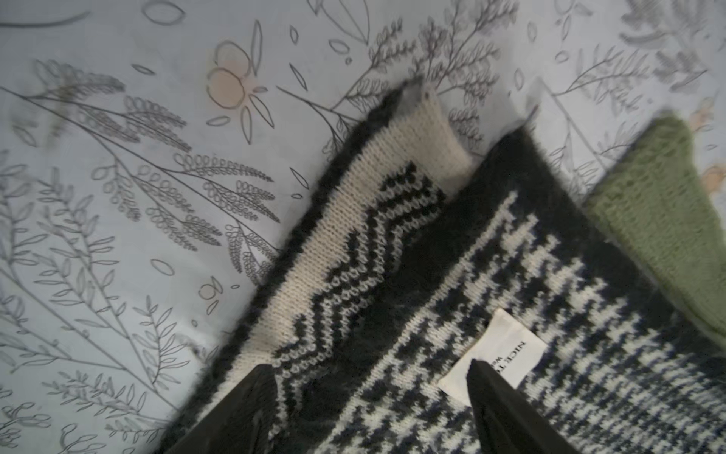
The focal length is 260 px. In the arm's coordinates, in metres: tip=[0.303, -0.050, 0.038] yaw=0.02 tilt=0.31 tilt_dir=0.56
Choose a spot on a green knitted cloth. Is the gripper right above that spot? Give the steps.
Green knitted cloth: at (649, 204)
Going straight down, the gripper lands at: (360, 352)
Offset right in the picture: about 0.159 m
Offset up in the picture: about 0.046 m
Picture right, in the arm's axes = (cos(yaw), sin(yaw)) = (cos(0.02), sin(0.02)) = (1.000, 0.020)
Picture up, in the arm's axes = (-sin(yaw), cos(yaw)) = (-0.020, 1.000)
Move = offset right * picture right + offset up * picture up = 0.159 * (1.000, 0.020) + 0.046 * (-0.020, 1.000) = (0.158, 0.049) m
Target = tip + move = (0.303, -0.050) + (0.158, 0.049) = (0.461, -0.001) m
Distance to move = sqrt(0.158^2 + 0.049^2) = 0.165 m
Lined up (within 0.02 m)? 0.165 >= 0.02, so no
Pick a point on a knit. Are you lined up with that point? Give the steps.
Knit: at (626, 386)
Going straight down, the gripper lands at: (360, 352)
Offset right in the picture: about 0.152 m
Offset up in the picture: about -0.049 m
Picture right, in the arm's axes = (cos(yaw), sin(yaw)) = (cos(0.02), sin(0.02)) = (1.000, 0.020)
Picture up, in the arm's axes = (-sin(yaw), cos(yaw)) = (-0.020, 1.000)
Move = offset right * picture right + offset up * picture up = 0.152 * (1.000, 0.020) + (-0.049) * (-0.020, 1.000) = (0.153, -0.046) m
Target = tip + move = (0.303, -0.050) + (0.153, -0.046) = (0.456, -0.096) m
Distance to move = sqrt(0.153^2 + (-0.046)^2) = 0.160 m
Lined up (within 0.02 m)? 0.160 >= 0.02, so no
